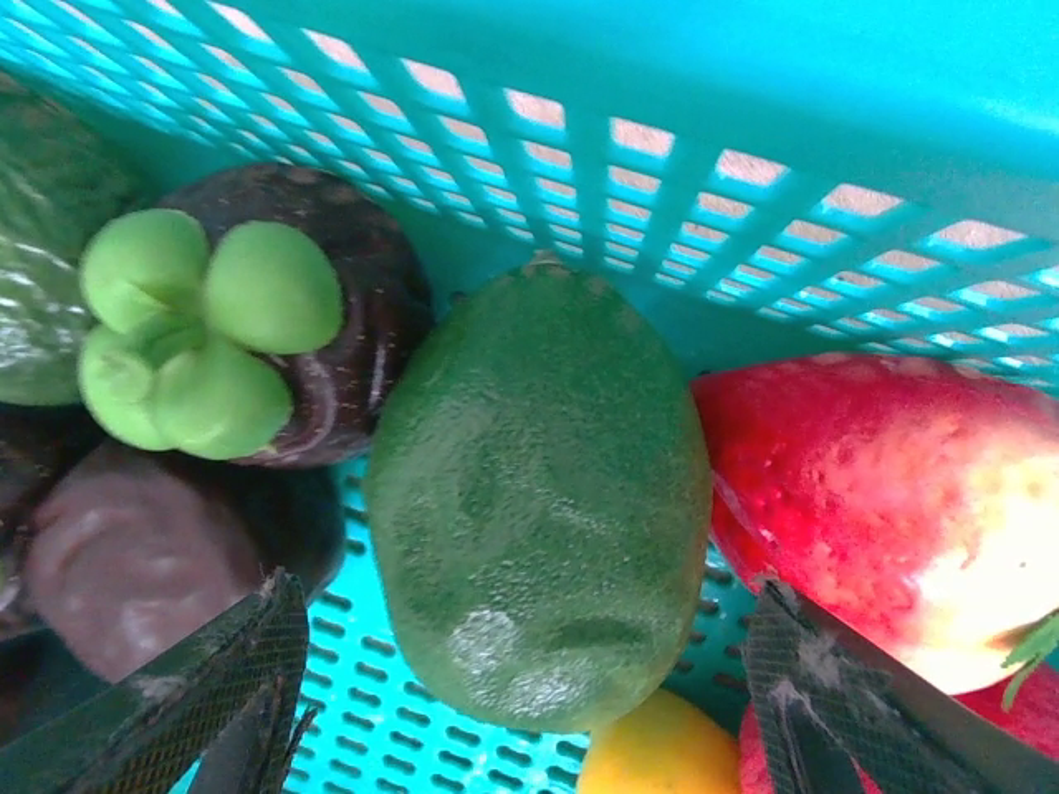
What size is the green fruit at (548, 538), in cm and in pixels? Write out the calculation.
Physical size ≈ 7.5 cm
Endpoints: (490, 284), (591, 726)
Size in the image = √((591 - 490)² + (726 - 284)²) = 453 px
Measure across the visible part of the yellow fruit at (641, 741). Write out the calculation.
Physical size ≈ 3.4 cm
Endpoints: (591, 741), (735, 741)
Size in the image = 735 - 591 = 144 px
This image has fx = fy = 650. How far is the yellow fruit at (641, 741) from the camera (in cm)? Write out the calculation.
Distance from the camera = focal length · physical size / size in the image = 650 · 3.4 / 144 = 15.3 cm
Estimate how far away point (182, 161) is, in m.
0.15
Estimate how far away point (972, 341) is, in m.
0.10
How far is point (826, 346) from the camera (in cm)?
13.6
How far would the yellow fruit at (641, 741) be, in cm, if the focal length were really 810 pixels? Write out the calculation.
Distance from the camera = focal length · physical size / size in the image = 810 · 3.4 / 144 = 19.1 cm
